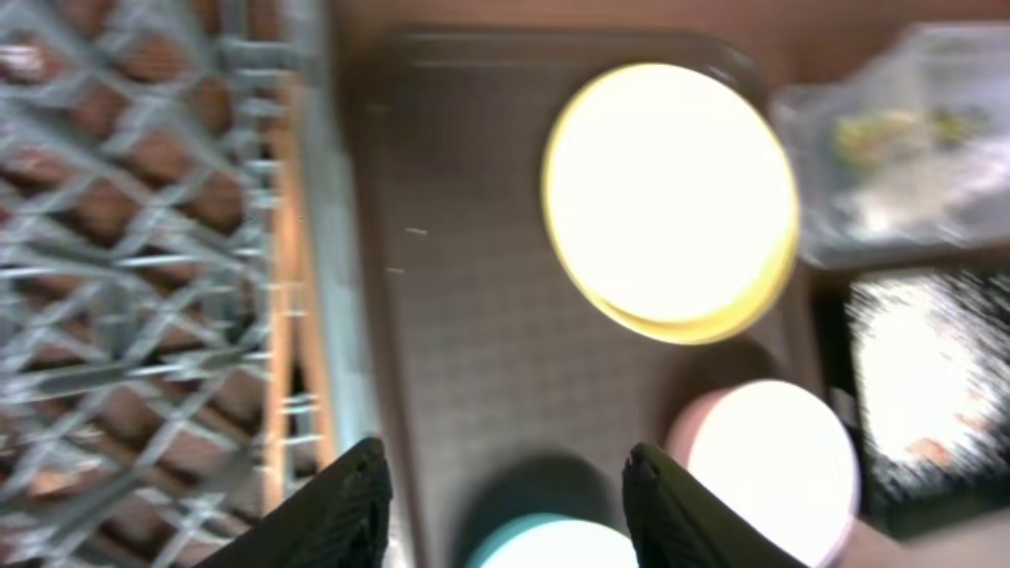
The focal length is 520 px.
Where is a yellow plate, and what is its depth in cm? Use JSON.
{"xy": [671, 205], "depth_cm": 35.5}
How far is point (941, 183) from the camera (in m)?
0.40
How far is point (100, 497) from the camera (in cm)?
25.1
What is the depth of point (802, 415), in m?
0.32
